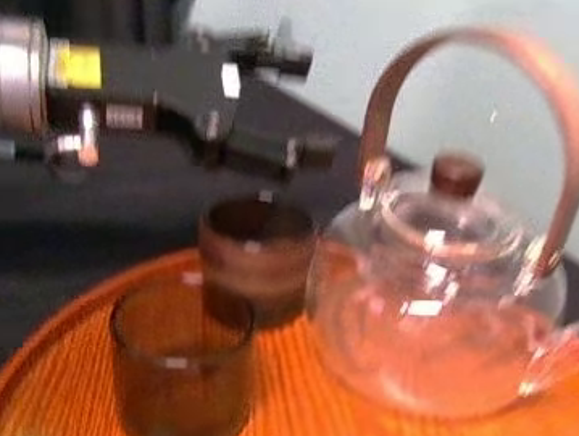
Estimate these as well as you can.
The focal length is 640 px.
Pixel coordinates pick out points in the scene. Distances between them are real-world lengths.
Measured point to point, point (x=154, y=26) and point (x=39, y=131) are 28.4 inches apart.
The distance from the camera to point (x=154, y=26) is 40.0 inches.
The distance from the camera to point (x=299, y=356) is 14.4 inches.
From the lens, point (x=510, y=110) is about 21.7 inches away.
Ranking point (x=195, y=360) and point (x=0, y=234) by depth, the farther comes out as point (x=0, y=234).
